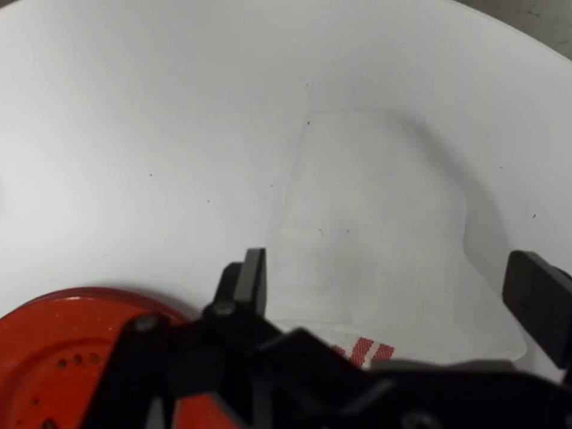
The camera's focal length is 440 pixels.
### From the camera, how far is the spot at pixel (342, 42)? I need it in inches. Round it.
12

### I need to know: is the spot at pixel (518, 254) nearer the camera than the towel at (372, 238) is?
yep

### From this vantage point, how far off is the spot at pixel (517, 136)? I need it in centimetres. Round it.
29

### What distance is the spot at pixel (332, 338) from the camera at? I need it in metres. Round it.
0.31

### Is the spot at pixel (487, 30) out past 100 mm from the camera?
yep

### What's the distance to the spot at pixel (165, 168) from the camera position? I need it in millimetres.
333

